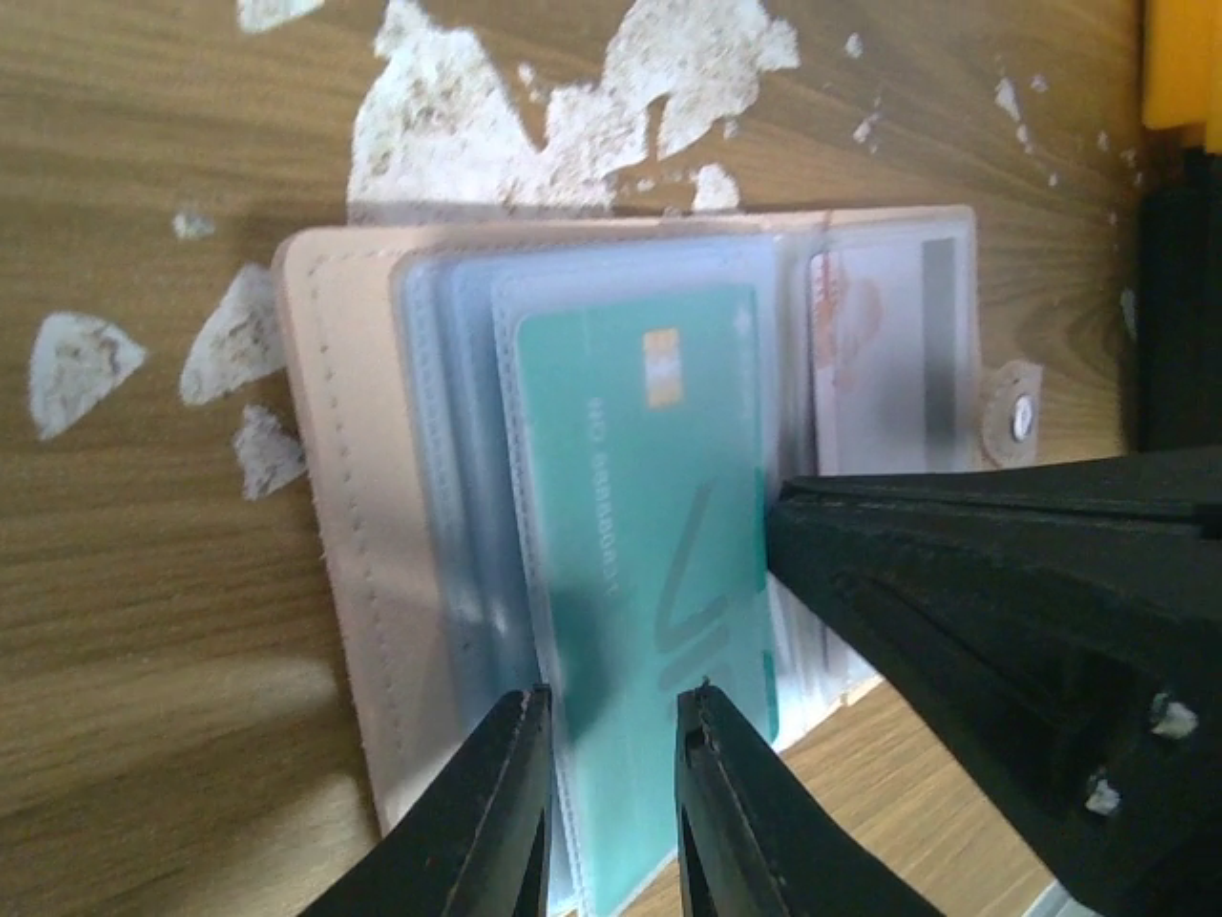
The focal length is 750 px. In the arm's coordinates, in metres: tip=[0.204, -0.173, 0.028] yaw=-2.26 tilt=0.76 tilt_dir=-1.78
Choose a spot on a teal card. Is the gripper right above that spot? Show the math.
Teal card: at (631, 396)
Going straight down, the gripper lands at: (571, 711)
Offset right in the image ≈ 0.011 m
Offset up in the image ≈ 0.042 m
Image right, in the arm's axes = (cos(yaw), sin(yaw)) = (cos(-2.26), sin(-2.26)) = (-0.636, -0.772)
Image up, in the arm's axes = (-sin(yaw), cos(yaw)) = (0.772, -0.636)
Move = offset right * image right + offset up * image up = 0.011 * (-0.636, -0.772) + 0.042 * (0.772, -0.636) = (0.025, -0.035) m
New position = tip + move = (0.204, -0.173) + (0.025, -0.035) = (0.229, -0.208) m
Distance to move = sqrt(0.025^2 + (-0.035)^2) = 0.043 m
Lined up (within 0.02 m)? 0.043 >= 0.02, so no
